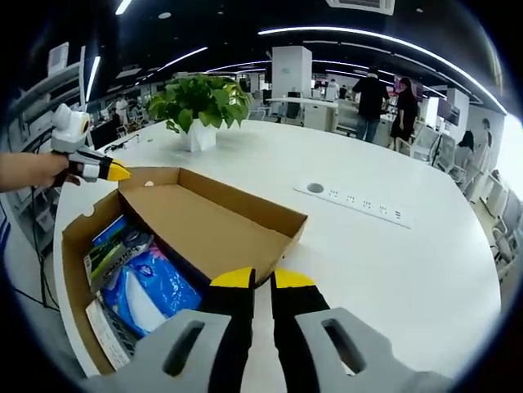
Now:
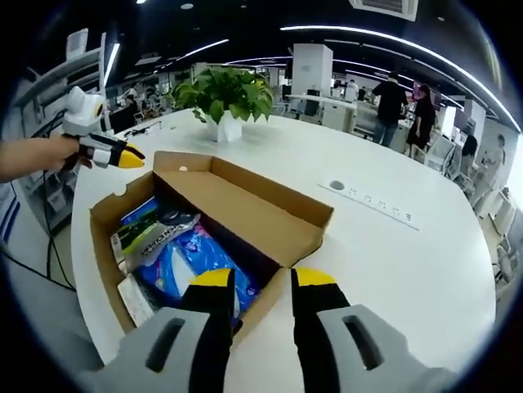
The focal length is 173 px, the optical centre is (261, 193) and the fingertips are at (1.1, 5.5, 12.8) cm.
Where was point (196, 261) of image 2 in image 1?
[151, 286]
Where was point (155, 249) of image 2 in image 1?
[114, 273]
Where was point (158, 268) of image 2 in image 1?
[117, 292]
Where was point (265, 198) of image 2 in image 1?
[233, 210]
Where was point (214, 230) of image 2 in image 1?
[168, 251]
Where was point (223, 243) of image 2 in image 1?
[178, 265]
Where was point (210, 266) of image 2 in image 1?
[166, 289]
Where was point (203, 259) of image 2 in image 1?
[159, 284]
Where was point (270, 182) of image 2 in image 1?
[239, 192]
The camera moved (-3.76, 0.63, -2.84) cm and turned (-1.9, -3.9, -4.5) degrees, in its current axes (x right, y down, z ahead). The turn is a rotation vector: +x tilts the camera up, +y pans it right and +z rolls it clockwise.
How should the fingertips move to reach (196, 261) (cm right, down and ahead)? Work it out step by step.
Same point in image 1: (151, 286)
Lens distortion: too large to triangulate
Depth ≈ 16.6 cm
Right of the camera ≈ -7.0 cm
Down from the camera ≈ 7.3 cm
Offset = (right, down, depth) - fingertips = (-7.0, 7.3, 16.6) - (1.1, 5.5, 12.8) = (-8.1, 1.8, 3.8) cm
Between the fingers? no
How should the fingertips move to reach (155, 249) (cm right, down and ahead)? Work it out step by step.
Same point in image 1: (114, 273)
Lens distortion: too large to triangulate
Depth ≈ 16.4 cm
Right of the camera ≈ -12.2 cm
Down from the camera ≈ 6.5 cm
Offset = (right, down, depth) - fingertips = (-12.2, 6.5, 16.4) - (1.1, 5.5, 12.8) = (-13.3, 1.0, 3.6) cm
Between the fingers? no
